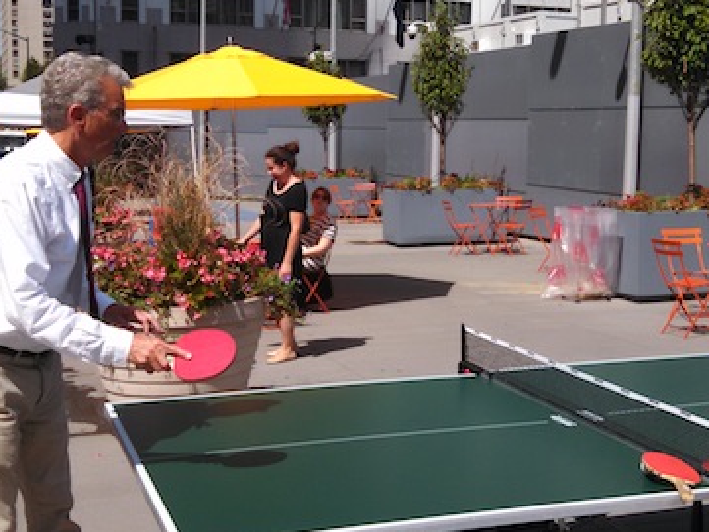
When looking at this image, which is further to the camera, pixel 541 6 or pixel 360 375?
pixel 541 6

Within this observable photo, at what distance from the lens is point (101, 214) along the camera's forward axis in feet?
28.6

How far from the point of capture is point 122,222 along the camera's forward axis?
820 centimetres

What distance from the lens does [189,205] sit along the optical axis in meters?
6.78

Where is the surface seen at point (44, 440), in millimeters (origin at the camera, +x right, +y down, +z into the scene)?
(-987, 556, 3578)

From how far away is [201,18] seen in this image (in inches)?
2023

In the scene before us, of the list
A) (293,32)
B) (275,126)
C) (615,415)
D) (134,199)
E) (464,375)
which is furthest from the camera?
(293,32)

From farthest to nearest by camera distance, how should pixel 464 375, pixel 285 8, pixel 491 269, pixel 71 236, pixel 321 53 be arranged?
pixel 285 8 > pixel 321 53 > pixel 491 269 > pixel 464 375 > pixel 71 236

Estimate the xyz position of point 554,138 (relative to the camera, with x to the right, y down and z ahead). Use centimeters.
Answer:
(353, -225, 1945)

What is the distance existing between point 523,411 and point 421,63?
54.9 ft

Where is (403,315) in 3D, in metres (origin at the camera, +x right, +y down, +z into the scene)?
(0.52, 0.52, 11.73)

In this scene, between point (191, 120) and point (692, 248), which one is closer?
point (692, 248)

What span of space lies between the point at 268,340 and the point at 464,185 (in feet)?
31.3

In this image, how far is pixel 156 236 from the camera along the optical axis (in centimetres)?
695

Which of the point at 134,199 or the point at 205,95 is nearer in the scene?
the point at 134,199

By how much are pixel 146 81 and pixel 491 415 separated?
765cm

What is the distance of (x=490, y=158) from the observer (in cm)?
2243

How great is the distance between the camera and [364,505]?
320cm

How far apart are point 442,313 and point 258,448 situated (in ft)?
26.8

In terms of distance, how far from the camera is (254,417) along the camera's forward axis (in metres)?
4.21

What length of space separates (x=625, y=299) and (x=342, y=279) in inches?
150

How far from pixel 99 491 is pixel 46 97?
10.1 ft

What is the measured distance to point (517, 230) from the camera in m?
18.7
